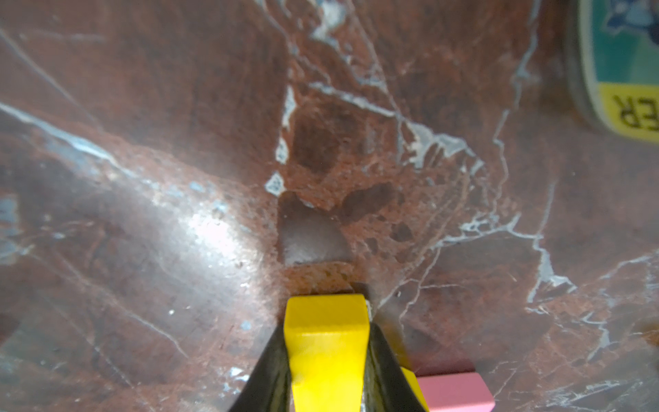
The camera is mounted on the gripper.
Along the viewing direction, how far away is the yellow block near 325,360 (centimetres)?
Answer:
Depth: 8.5 cm.
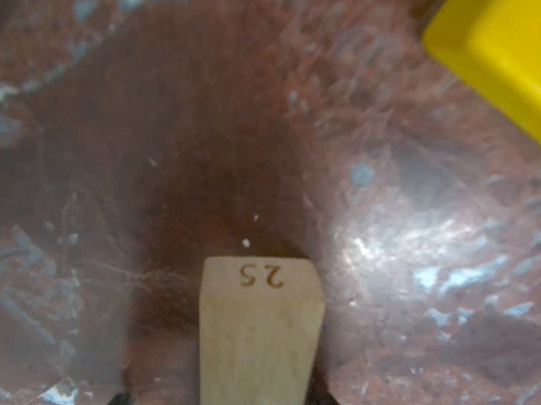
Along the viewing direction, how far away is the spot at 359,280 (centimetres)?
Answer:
Depth: 7.7 cm.
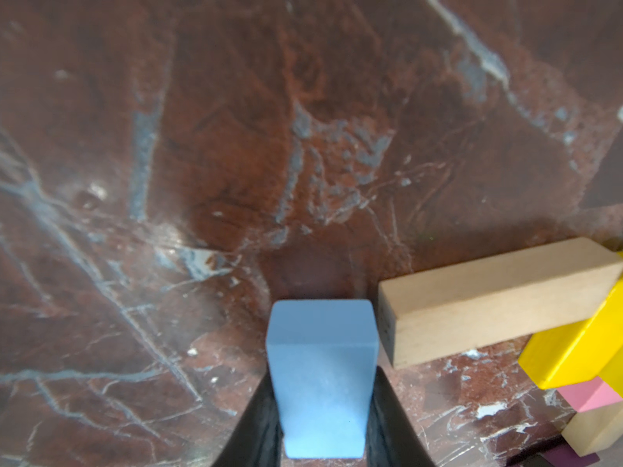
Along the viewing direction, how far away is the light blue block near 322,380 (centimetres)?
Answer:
Depth: 7.3 cm.
